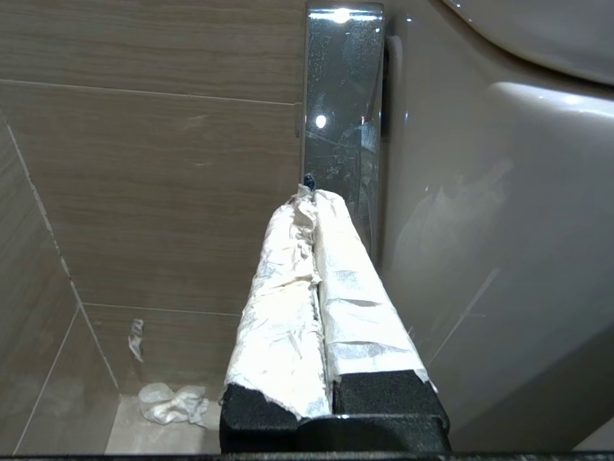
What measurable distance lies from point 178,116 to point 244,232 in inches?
6.04

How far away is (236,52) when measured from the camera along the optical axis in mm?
343

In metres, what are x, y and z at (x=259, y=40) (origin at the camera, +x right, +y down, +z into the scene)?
(-0.040, -0.155, 0.337)

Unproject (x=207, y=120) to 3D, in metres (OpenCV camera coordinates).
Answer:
(-0.093, -0.103, 0.380)

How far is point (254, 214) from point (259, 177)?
0.163 feet

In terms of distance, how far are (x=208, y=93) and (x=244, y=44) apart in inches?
2.16

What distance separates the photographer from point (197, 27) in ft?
1.071

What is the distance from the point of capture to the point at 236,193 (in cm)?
43.8

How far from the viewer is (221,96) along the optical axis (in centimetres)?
36.8

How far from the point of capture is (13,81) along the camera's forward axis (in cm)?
35.1

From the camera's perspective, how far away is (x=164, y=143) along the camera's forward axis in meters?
0.393

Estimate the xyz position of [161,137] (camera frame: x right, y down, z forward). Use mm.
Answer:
(-141, -89, 389)

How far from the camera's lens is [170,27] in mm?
328

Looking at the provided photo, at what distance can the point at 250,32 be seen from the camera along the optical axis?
13.08 inches

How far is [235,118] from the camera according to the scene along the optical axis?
38.2 cm
